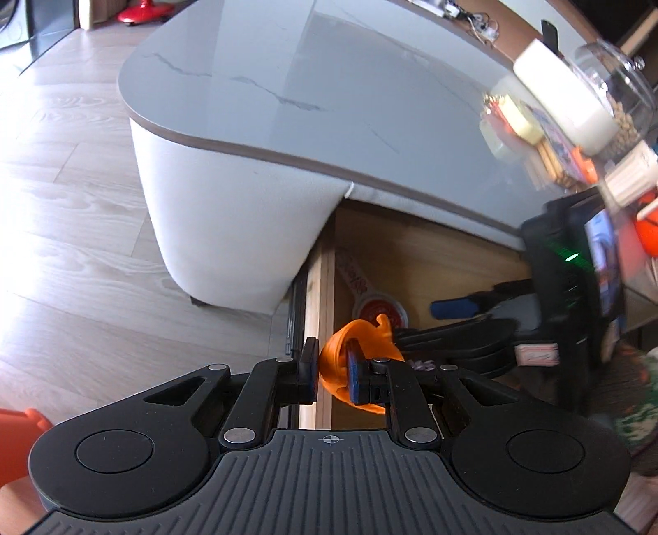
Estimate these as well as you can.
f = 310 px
i need the depth for the open wooden drawer at <325, 288>
Roughly is fine.
0.25 meters

How distant is the open wooden drawer at <325, 288> from the spot at pixel <556, 59>? Roughly is fine.
0.58 meters

In this picture, how far from the camera is the spot at pixel <567, 117>? Roughly is fine.
0.36 meters

In this image, is the spot at pixel <575, 141> over 0.16 meters away from the camera? (Y/N)
Y

I'm trying to tell which is farther from the camera, the spot at pixel <419, 416> or the spot at pixel <434, 183>.
the spot at pixel <434, 183>

Which is nearer in depth, the spot at pixel <552, 100> or the spot at pixel <342, 369>?
the spot at pixel <342, 369>

What's the range from the camera to the spot at pixel <556, 59>? Roughly is fine.
0.34 meters

